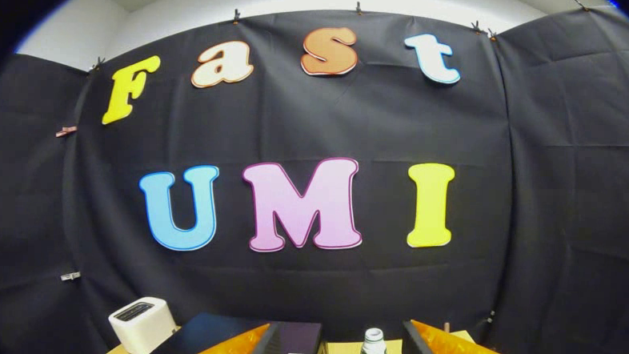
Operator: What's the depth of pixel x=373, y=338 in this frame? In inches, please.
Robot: 17.4
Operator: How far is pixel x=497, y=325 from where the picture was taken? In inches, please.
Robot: 28.5
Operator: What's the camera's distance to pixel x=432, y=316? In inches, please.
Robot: 30.9
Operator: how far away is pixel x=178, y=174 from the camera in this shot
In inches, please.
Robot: 34.4
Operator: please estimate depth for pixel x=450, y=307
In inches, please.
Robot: 31.0
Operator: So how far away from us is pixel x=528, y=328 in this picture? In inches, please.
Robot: 23.8
